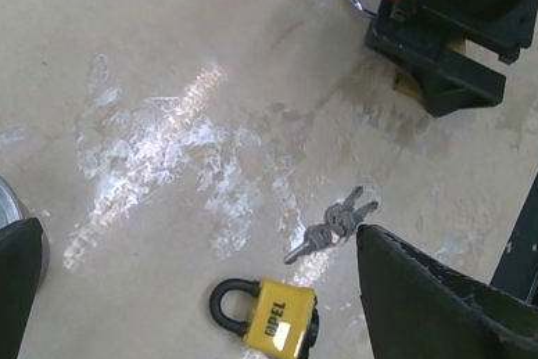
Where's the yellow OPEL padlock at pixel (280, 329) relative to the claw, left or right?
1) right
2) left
1
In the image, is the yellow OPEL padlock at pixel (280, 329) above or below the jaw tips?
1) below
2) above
1
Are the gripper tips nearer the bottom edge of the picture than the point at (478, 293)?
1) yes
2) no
2
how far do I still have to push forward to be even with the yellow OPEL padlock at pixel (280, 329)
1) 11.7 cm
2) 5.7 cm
2
